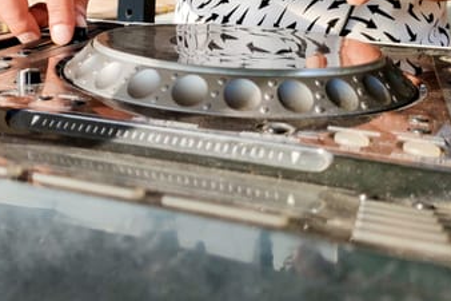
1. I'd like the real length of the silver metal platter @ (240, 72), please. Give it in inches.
8.0
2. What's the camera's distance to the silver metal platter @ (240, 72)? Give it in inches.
22.7
